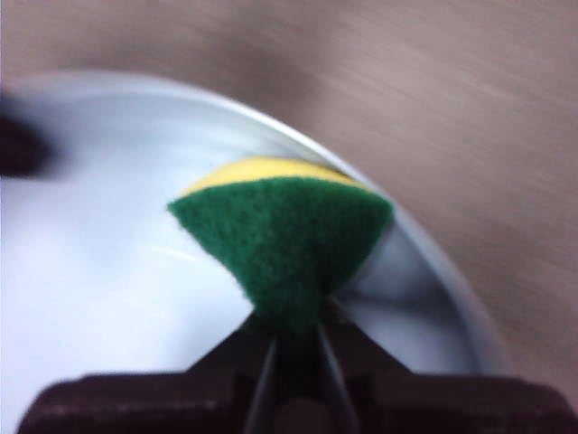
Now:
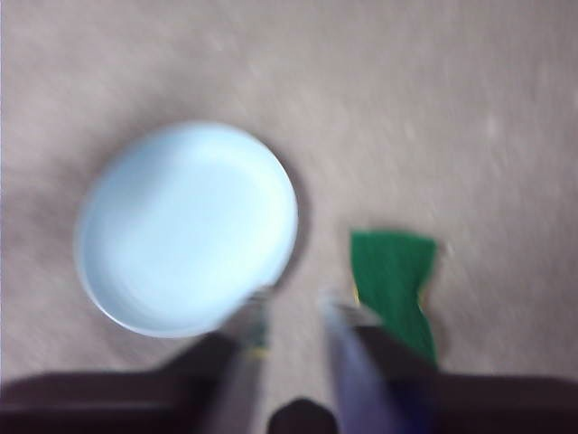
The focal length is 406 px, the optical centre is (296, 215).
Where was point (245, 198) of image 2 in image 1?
hidden
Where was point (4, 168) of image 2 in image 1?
out of view
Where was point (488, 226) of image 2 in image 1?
out of view
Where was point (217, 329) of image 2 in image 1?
on the gripper
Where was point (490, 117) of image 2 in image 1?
out of view
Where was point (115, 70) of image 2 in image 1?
out of view
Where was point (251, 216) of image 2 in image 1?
hidden
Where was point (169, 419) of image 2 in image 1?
on the gripper
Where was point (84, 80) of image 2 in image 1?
out of view
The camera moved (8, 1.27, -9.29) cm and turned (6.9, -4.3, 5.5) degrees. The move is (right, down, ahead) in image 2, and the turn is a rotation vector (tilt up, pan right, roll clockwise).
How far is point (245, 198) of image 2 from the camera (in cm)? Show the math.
Same point in image 1: hidden, so can't triangulate
Depth ≈ 38.4 cm
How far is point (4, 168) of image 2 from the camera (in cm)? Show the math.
Same point in image 1: out of view, so can't triangulate
Depth ≈ 44.5 cm
